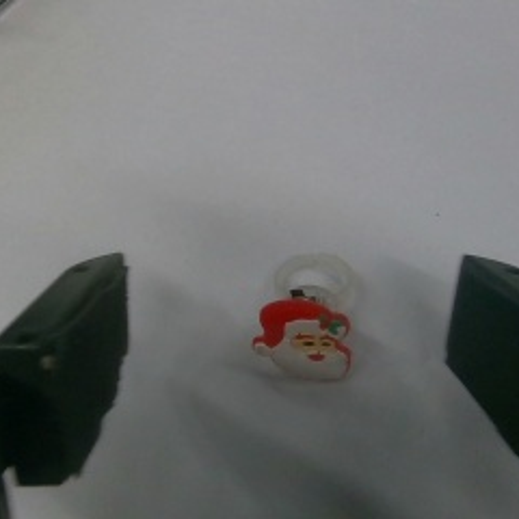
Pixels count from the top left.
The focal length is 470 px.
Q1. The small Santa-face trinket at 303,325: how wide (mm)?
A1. My estimate is 19 mm.

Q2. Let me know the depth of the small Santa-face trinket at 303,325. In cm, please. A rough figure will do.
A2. Roughly 10 cm.

